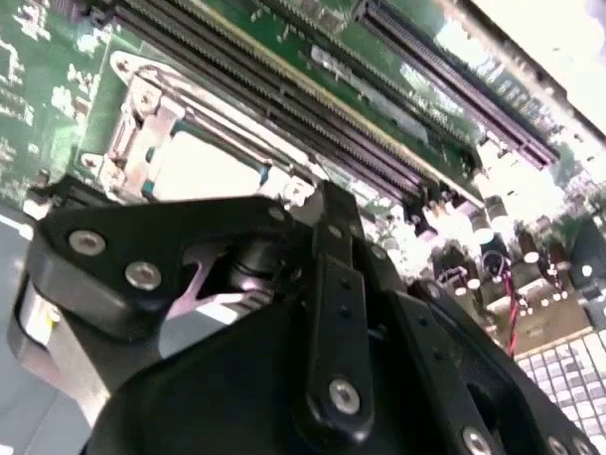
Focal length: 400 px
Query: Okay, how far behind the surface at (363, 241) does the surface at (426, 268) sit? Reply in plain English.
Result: Roughly 7.4 cm.
